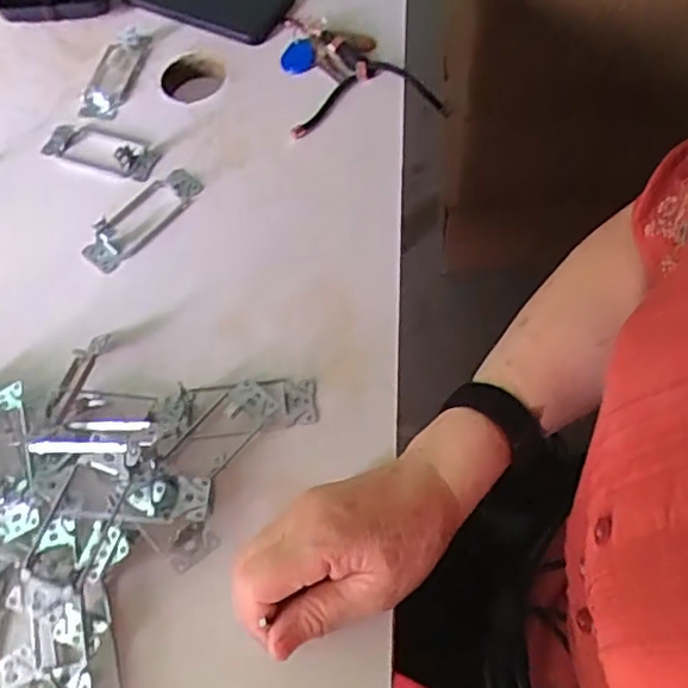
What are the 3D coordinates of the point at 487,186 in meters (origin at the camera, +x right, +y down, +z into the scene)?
(0.208, -0.229, 0.991)

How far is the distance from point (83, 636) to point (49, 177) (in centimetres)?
36.3

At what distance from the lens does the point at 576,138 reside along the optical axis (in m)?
0.995

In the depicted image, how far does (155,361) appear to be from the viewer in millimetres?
490

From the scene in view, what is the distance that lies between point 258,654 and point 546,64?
78.5 cm

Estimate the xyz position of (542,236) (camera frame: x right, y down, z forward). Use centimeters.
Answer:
(31.7, -17.2, 109.1)

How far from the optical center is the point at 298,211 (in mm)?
534

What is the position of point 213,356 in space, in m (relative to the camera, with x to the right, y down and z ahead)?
(-0.092, 0.009, 0.480)

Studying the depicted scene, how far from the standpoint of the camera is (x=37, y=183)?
22.28 inches

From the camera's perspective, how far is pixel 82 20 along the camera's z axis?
62.0 centimetres

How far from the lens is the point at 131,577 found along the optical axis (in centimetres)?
42.6

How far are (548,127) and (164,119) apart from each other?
59.7cm

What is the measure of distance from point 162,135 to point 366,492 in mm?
373

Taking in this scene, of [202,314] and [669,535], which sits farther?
[202,314]

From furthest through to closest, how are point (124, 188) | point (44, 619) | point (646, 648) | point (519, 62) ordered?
point (519, 62) → point (124, 188) → point (44, 619) → point (646, 648)

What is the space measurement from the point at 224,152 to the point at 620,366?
371mm

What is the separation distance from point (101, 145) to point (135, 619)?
37.8 centimetres

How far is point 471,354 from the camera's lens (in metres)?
1.287

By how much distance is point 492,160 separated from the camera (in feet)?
3.148

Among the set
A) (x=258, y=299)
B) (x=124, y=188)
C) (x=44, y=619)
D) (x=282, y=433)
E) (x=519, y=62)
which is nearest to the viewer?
(x=44, y=619)

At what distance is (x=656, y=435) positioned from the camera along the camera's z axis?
0.941 ft

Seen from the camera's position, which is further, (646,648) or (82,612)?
(82,612)

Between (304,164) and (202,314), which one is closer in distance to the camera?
(202,314)
